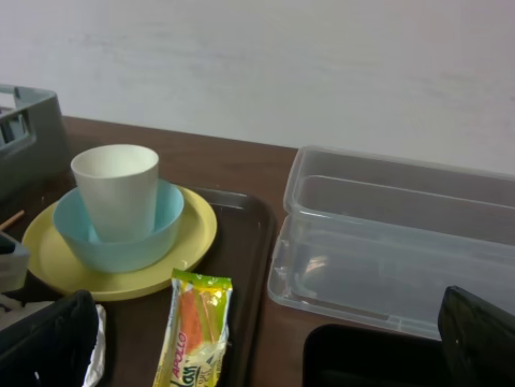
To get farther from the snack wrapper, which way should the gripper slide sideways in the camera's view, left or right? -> right
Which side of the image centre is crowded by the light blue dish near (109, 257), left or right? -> left
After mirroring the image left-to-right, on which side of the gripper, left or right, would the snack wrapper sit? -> right
